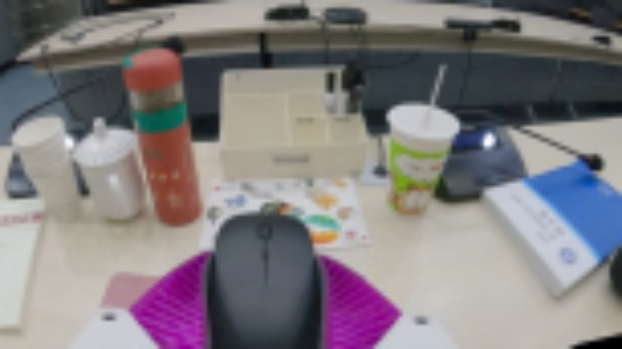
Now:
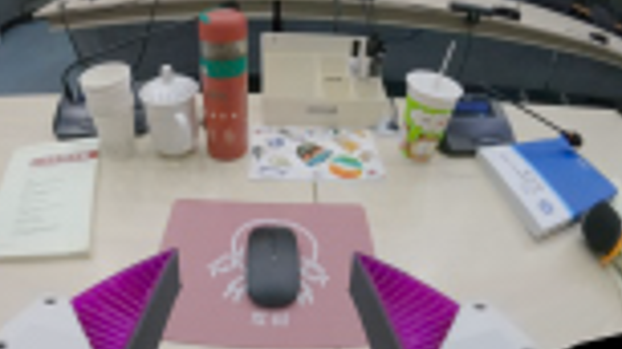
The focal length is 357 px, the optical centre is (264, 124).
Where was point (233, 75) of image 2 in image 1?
[170, 128]
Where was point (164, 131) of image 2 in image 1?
[101, 194]
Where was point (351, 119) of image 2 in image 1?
[327, 168]
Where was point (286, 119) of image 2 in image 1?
[250, 172]
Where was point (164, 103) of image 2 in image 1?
[96, 164]
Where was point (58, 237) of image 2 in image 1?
out of view
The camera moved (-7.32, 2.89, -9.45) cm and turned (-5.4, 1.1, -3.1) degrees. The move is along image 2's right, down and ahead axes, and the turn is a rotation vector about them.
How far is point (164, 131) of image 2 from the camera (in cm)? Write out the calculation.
Match in image 1: (101, 194)
Lens distortion: too large to triangulate
Depth by eye ≈ 52.2 cm
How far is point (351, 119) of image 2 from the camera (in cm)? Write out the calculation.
Match in image 1: (327, 168)
Lens distortion: small
With the camera's turn undone = (327, 168) rotated by (5.4, -1.1, 3.1) degrees = (318, 137)
Disparity in x = 318 − 351 = -33 px
Pixels from centre = 318 − 264 = 54 px
Depth = (focal length × move right − pixels from centre × move ahead) ÷ disparity = (357 × (-7.32) − 54 × (-9.45)) ÷ (-33) = (-2613.24 − (-510.3)) ÷ (-33) = -2102.94 ÷ (-33) = 63.7 cm
